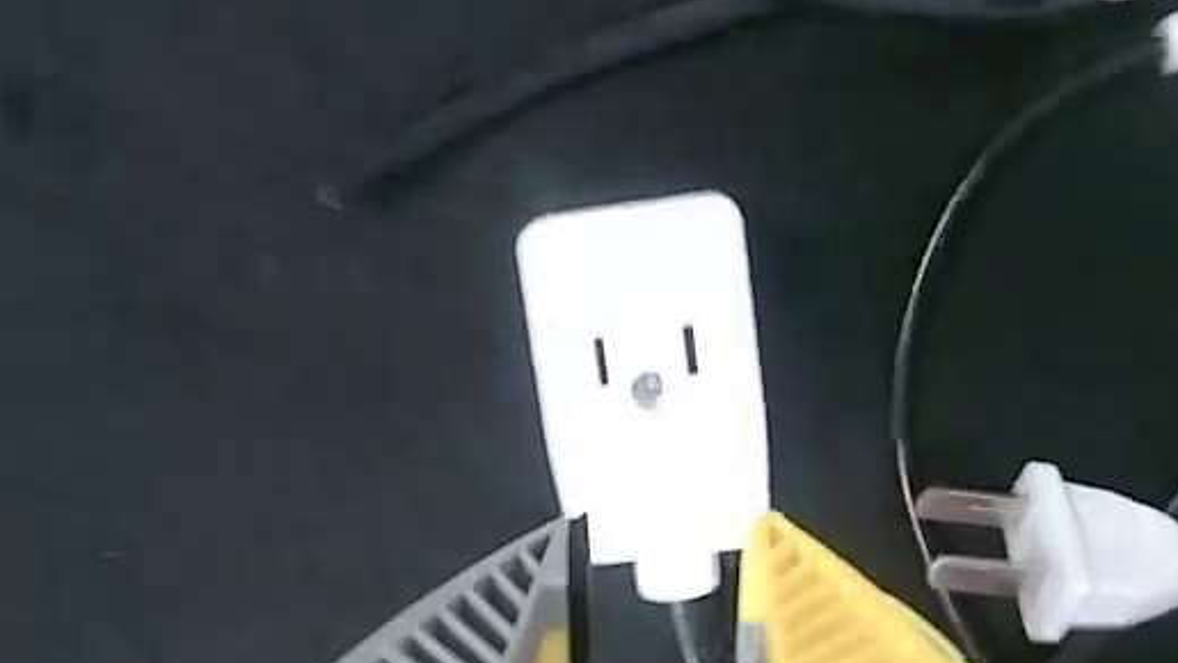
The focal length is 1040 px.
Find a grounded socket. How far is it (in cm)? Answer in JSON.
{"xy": [641, 355], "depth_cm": 14.1}
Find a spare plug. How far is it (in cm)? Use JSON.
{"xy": [1092, 556], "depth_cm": 14.4}
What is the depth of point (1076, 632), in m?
0.16
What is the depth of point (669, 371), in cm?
14.1
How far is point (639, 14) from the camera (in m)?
0.15
